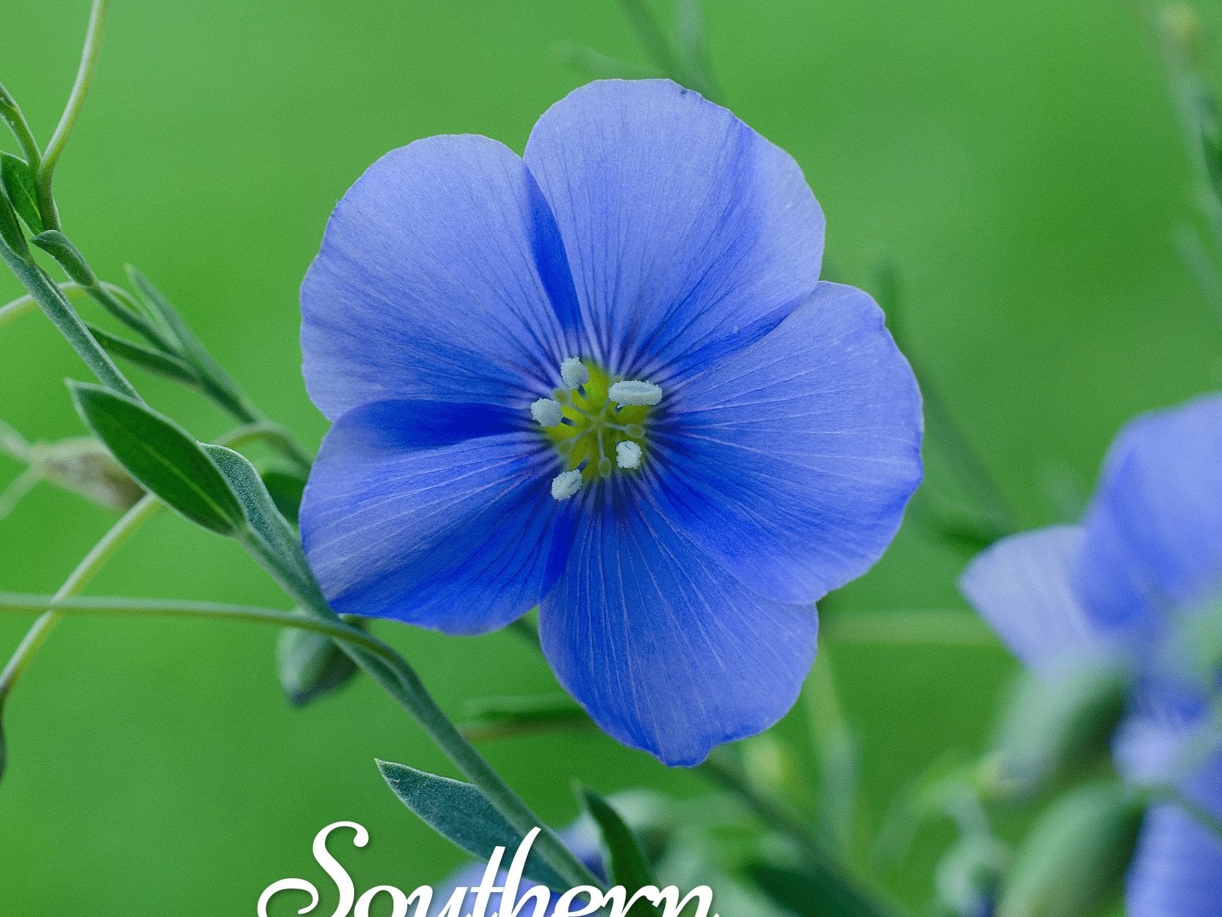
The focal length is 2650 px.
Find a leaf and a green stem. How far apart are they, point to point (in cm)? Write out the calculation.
Leaf: pixel (463, 818), depth ≈ 14.8 cm
Green stem: pixel (77, 91), depth ≈ 15.2 cm
Gap across the image ≈ 4.7 cm
Depth gap = 15.2 − 14.8 = 0.4 cm
Distance = √(gap across the image² + depth gap²) = √(4.7² + 0.4²) = 4.7 cm
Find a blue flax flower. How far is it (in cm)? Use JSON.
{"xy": [606, 405], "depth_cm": 15.7}
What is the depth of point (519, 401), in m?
0.156
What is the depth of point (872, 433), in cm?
14.3
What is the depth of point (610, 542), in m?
0.153
